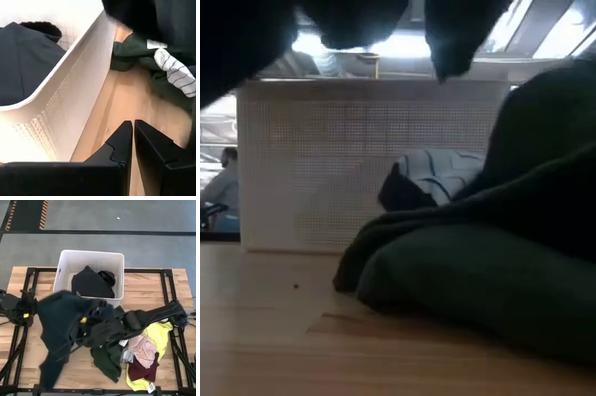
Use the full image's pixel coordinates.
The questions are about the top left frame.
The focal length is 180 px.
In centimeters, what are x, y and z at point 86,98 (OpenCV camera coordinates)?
(-2.0, 0.1, 32.3)

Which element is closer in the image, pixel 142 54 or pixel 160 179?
pixel 160 179

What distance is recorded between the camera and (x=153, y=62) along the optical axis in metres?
0.44

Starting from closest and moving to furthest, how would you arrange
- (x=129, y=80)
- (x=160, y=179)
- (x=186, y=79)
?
1. (x=160, y=179)
2. (x=186, y=79)
3. (x=129, y=80)

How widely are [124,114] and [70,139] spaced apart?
0.16m

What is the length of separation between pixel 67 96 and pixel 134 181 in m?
0.20

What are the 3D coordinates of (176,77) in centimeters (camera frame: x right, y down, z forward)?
(17.8, -4.8, 38.7)

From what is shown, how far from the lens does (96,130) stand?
380 millimetres

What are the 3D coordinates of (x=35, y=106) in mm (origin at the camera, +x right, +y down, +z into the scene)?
(-54, 8, 161)

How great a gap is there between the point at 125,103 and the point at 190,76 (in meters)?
0.16

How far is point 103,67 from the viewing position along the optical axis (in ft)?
1.31

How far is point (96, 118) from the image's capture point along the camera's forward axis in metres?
0.40

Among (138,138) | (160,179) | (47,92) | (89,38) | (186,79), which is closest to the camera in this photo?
(160,179)

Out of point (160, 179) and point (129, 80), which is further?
point (129, 80)

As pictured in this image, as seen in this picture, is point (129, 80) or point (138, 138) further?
point (129, 80)

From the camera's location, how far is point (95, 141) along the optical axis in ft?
1.19

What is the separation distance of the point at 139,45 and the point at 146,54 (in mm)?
29

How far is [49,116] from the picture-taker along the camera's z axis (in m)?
0.19

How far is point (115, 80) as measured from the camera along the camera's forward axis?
48.5 cm

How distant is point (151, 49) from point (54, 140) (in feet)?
1.11

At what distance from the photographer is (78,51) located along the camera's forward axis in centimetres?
21.4

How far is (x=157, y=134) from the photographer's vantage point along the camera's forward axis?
0.268ft

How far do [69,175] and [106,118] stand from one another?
0.37 meters
